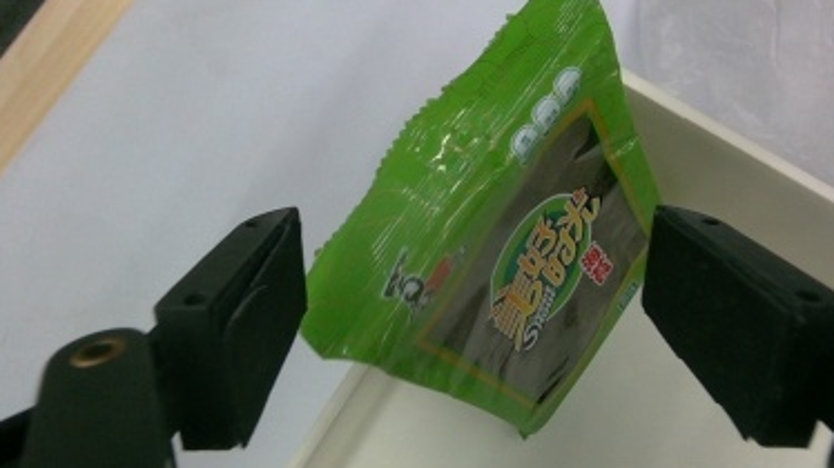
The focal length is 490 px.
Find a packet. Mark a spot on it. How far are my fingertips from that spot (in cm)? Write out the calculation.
Where the fingertips would meet: at (469, 237), depth ≈ 11.4 cm
Packet: at (491, 250), depth ≈ 13.7 cm
Forward = object depth - fingertip depth = 13.7 - 11.4 = 2.3 cm
Right of the fingertips ≈ 0.8 cm
Down from the fingertips ≈ 0.5 cm
Total distance = √(forward² + right² + down²) = √(2.3² + 0.8² + 0.5²) = 2.5 cm
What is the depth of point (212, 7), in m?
0.253
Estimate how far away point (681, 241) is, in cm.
8.6
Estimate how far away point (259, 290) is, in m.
0.075
